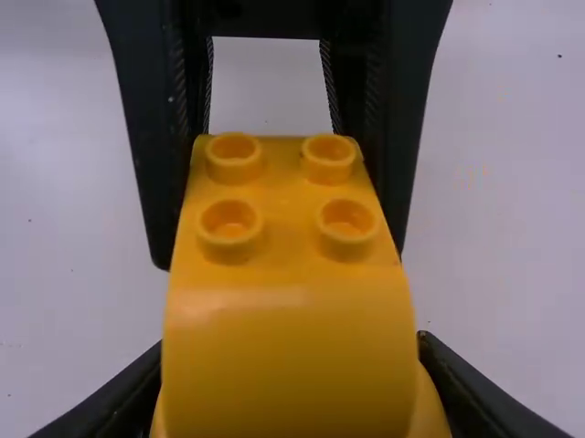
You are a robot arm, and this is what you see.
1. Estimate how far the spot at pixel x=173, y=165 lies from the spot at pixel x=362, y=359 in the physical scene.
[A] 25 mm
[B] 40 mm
[B]
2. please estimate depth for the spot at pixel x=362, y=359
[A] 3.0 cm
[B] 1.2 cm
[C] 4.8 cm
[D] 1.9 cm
[C]
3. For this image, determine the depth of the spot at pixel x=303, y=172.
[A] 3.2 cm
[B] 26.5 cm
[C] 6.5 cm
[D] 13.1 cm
[C]
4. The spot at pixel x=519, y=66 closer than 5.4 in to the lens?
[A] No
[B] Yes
[A]
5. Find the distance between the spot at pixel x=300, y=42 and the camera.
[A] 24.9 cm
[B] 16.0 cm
[A]
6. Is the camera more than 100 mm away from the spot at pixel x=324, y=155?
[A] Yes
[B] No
[B]
